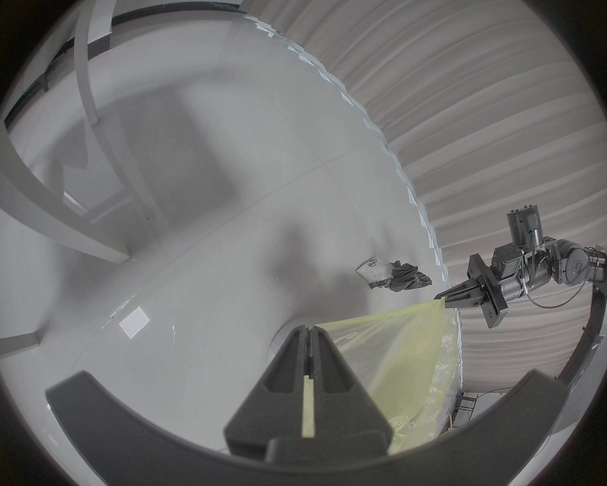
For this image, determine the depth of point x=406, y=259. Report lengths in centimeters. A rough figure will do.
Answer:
Approximately 69 centimeters
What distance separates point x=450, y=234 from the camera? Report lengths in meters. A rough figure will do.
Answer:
Approximately 0.89 meters
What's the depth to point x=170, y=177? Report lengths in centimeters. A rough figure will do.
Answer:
Approximately 25 centimeters
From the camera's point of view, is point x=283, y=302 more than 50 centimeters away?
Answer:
No
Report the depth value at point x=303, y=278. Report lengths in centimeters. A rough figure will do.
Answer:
Approximately 37 centimeters
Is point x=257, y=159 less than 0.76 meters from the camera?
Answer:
Yes
